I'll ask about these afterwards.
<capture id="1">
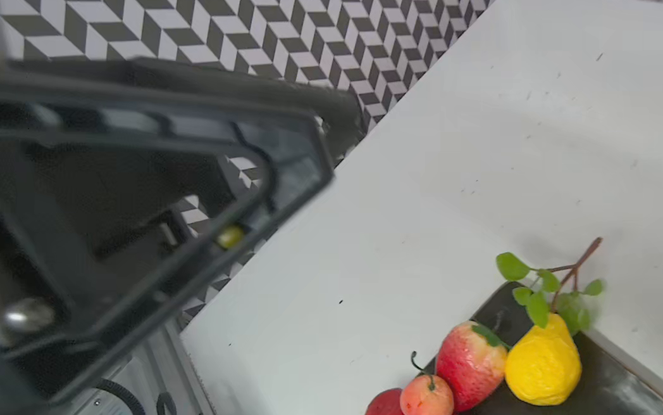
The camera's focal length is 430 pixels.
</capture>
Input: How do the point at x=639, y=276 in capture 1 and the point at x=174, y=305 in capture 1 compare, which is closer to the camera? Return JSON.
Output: {"estimate": "point at x=174, y=305 in capture 1"}
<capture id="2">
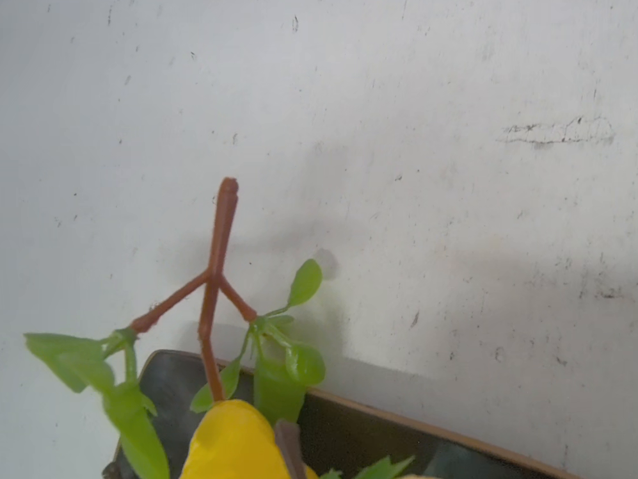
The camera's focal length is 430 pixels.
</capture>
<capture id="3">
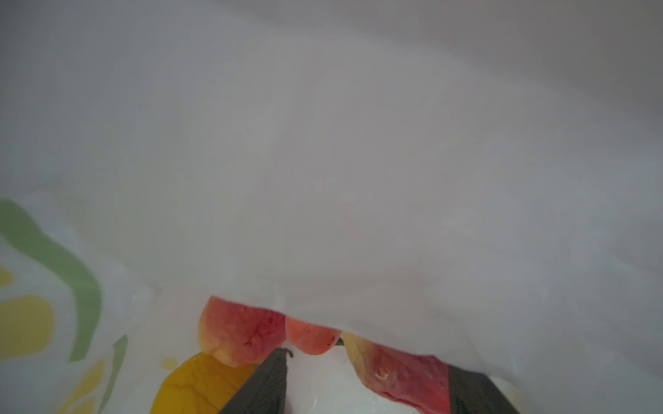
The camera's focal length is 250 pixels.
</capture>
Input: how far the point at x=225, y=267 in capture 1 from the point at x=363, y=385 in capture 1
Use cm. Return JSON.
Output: {"estimate_cm": 32.5}
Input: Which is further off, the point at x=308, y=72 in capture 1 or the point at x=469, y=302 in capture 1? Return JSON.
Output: {"estimate": "point at x=308, y=72 in capture 1"}
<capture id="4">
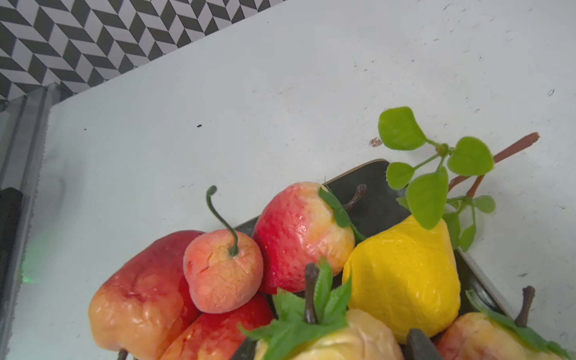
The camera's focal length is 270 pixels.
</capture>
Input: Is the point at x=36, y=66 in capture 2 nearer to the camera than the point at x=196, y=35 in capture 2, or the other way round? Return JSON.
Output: {"estimate": "point at x=196, y=35 in capture 2"}
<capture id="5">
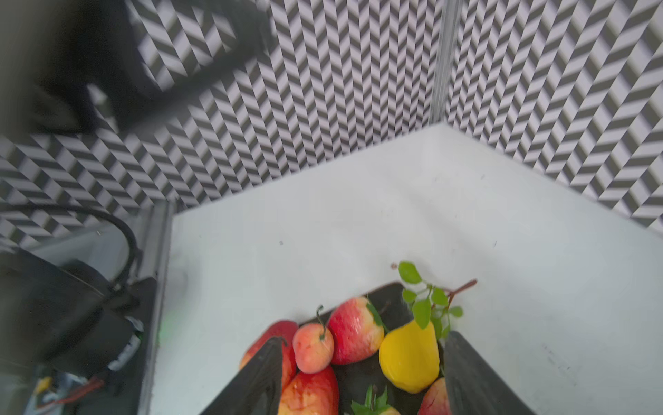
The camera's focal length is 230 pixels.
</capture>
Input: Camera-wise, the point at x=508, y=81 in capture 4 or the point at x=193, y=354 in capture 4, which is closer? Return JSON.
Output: {"estimate": "point at x=193, y=354 in capture 4"}
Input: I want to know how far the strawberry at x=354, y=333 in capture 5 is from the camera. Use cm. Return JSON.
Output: {"estimate_cm": 23.1}
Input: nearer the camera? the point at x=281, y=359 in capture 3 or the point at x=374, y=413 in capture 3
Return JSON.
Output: {"estimate": "point at x=281, y=359 in capture 3"}
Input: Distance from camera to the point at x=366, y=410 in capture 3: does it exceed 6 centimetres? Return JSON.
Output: {"estimate": true}
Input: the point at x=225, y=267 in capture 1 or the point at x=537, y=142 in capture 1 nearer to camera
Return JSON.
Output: {"estimate": "point at x=225, y=267 in capture 1"}
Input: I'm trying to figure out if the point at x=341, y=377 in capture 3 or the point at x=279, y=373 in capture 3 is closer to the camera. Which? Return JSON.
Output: {"estimate": "point at x=279, y=373 in capture 3"}
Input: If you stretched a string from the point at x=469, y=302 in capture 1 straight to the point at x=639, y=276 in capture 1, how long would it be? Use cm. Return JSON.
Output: {"estimate_cm": 14.7}
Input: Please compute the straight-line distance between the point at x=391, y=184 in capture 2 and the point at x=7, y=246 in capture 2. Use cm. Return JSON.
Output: {"estimate_cm": 28.2}
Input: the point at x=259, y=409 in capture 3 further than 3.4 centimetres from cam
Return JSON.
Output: {"estimate": true}
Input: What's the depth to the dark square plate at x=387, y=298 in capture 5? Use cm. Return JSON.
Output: {"estimate_cm": 30.0}
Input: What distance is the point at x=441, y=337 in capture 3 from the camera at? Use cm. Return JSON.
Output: {"estimate_cm": 15.3}
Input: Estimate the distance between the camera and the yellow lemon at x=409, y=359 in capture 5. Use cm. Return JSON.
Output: {"estimate_cm": 21.2}
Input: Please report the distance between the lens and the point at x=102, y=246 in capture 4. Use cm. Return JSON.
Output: {"estimate_cm": 24.7}
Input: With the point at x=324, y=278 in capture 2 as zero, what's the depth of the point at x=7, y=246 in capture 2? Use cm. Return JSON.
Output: {"estimate_cm": 13.7}
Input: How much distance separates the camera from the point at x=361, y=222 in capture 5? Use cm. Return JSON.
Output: {"estimate_cm": 40.7}
